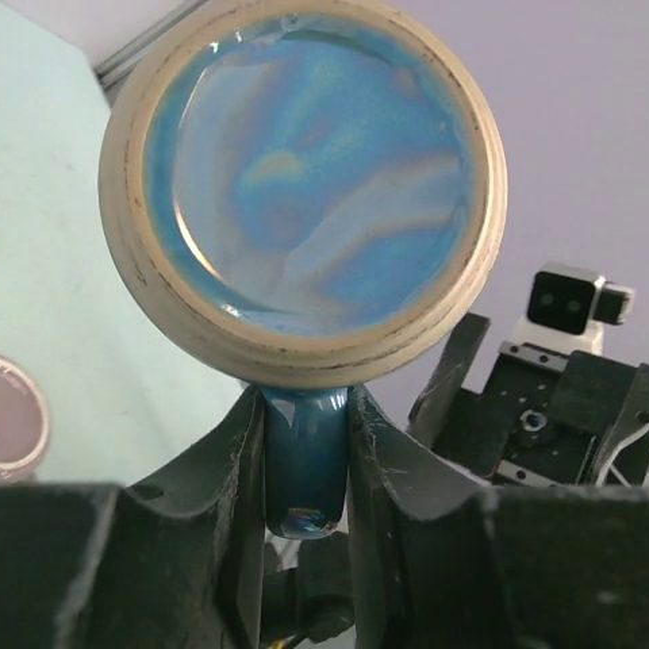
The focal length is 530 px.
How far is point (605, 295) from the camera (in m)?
0.351
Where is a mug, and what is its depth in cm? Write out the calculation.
Position in the image: (304, 183)
Edges: (106, 132), (441, 336)
Apparent size = √((441 − 106)² + (336 − 132)²) = 392 px
Physical size ≈ 7.8 cm
Depth = focal length × physical size / apparent size = 530 × 7.8 / 392 = 10.5 cm
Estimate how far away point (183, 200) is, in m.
0.105
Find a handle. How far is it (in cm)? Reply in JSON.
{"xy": [304, 422], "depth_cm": 11.8}
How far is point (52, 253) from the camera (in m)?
0.537
